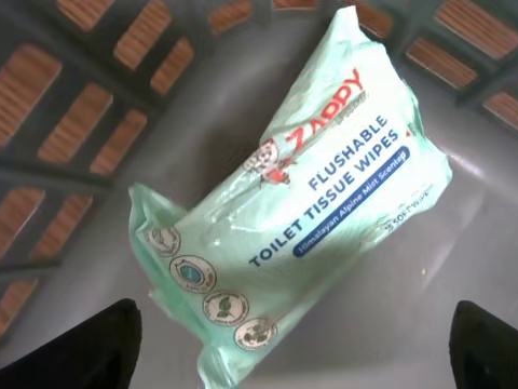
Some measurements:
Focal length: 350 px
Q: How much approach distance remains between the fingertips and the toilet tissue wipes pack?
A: 0.022 m more.
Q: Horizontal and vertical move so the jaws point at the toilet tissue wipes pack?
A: That's 0.001 m to the right and 0.023 m up.
